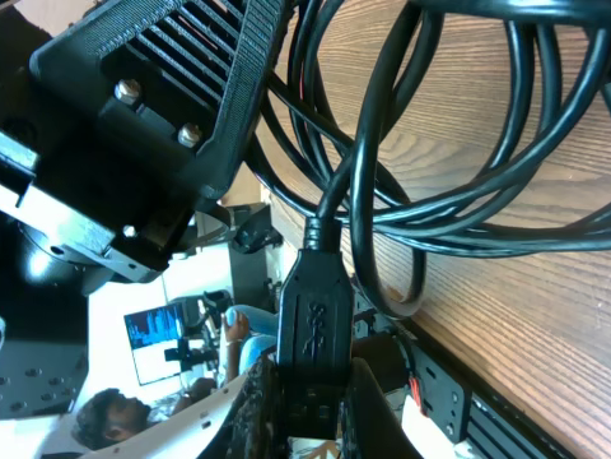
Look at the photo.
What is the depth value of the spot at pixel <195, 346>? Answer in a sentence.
From the viewpoint of this photo, the spot at pixel <195, 346> is 316.2 centimeters away.
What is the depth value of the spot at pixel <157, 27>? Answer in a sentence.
From the viewpoint of this photo, the spot at pixel <157, 27> is 11.4 centimeters away.
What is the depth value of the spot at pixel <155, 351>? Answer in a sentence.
From the viewpoint of this photo, the spot at pixel <155, 351> is 309.9 centimeters away.
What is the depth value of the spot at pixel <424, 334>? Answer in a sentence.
From the viewpoint of this photo, the spot at pixel <424, 334> is 44.2 centimeters away.
